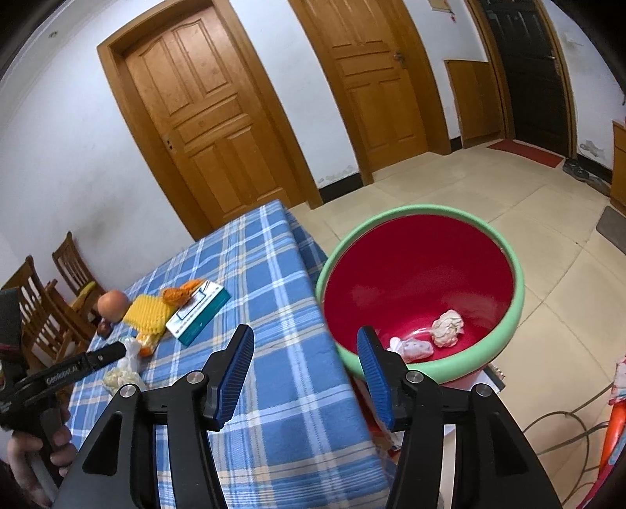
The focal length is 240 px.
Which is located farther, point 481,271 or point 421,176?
point 421,176

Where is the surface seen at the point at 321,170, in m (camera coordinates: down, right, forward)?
(-0.692, 0.093, 1.615)

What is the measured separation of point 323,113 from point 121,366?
168.2cm

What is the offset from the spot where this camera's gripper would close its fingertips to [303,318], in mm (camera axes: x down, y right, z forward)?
(11, -5, 96)

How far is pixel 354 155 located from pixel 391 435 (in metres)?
1.71

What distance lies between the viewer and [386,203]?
1.46 meters

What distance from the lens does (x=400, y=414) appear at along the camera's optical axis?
6.1 cm

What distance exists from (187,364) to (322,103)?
5.449 ft

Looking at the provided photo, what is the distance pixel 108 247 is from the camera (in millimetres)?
1426

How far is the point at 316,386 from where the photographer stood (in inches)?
6.57

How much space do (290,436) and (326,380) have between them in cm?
5.1

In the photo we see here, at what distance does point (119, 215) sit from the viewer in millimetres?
1349

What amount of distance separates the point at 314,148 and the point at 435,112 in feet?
3.84

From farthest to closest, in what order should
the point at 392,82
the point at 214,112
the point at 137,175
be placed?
the point at 392,82 → the point at 214,112 → the point at 137,175

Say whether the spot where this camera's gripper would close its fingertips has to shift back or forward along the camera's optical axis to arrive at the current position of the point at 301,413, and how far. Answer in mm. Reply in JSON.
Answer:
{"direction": "forward", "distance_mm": 24}

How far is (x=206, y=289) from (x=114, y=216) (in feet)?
5.61

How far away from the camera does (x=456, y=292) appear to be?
34.6cm

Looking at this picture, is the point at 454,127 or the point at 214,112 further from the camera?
the point at 454,127

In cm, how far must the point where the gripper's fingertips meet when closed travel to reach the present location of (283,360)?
8.3

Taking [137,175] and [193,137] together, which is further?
[193,137]

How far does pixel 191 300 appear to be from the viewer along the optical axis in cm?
29.0

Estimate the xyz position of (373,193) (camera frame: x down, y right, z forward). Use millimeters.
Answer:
(-529, 462, 1617)

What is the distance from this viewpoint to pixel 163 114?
1277mm

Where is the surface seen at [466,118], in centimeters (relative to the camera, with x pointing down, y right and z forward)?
(-139.8, 148.1, 156.7)

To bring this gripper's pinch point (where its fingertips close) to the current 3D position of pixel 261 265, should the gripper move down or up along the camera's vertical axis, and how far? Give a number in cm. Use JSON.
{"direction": "up", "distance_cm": 4.0}

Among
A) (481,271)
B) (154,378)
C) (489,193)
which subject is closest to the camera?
(154,378)

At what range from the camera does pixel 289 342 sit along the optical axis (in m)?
0.21
